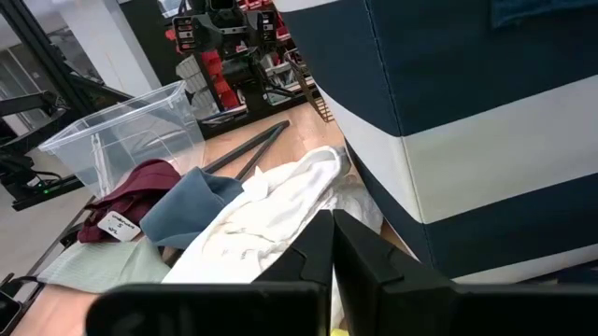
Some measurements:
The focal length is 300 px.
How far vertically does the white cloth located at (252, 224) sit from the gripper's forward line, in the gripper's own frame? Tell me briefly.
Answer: Shift 105 mm down to line up.
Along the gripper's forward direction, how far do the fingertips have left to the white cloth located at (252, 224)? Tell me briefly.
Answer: 172 mm ahead.
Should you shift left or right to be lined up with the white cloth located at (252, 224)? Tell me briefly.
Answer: The white cloth located at (252, 224)? left.
